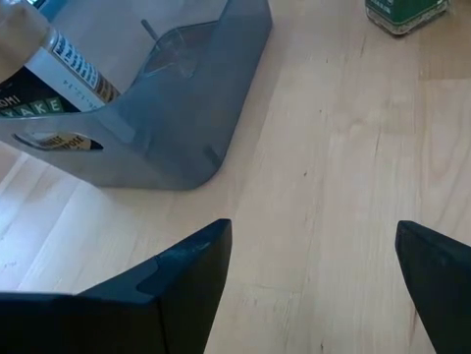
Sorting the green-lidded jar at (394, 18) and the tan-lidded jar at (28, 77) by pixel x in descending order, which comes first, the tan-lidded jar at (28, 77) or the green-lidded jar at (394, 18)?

The green-lidded jar.

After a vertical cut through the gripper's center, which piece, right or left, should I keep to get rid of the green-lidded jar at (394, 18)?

Left.

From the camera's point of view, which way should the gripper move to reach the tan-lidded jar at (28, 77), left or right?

Left.

